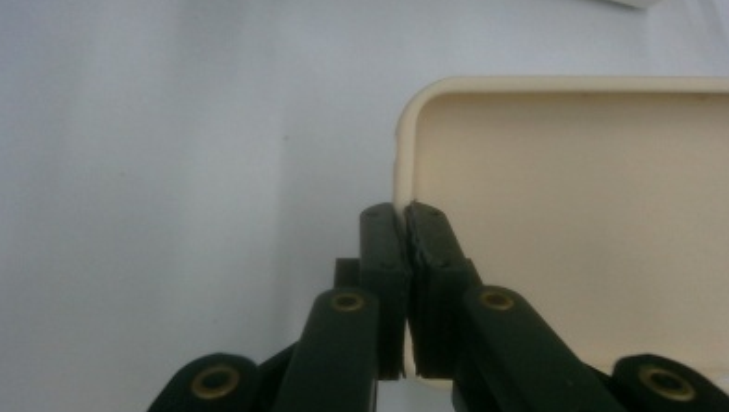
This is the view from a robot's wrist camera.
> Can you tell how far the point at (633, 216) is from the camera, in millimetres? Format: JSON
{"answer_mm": 97}
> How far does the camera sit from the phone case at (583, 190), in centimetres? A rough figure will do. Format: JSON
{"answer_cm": 10}
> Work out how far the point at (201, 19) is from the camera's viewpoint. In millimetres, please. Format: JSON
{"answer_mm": 185}
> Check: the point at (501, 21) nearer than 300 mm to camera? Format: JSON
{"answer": true}
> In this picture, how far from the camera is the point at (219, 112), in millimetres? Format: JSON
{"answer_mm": 173}
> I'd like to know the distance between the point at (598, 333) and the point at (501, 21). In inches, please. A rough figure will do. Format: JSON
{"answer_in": 8}
